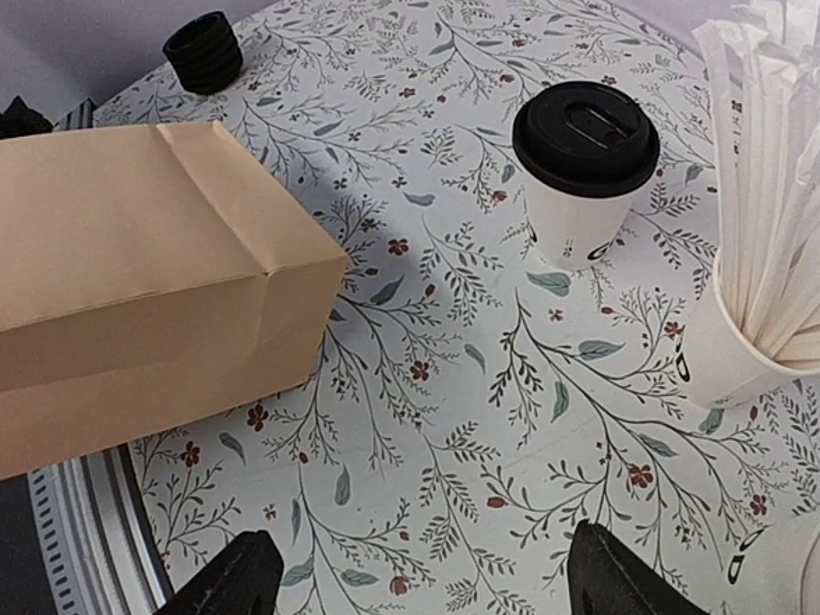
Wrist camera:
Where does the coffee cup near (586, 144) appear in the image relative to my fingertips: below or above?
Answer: Above
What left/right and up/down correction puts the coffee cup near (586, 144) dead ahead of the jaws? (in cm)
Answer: 9.3 cm right, 6.9 cm up
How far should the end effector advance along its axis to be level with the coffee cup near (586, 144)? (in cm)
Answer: Roughly 18.8 cm
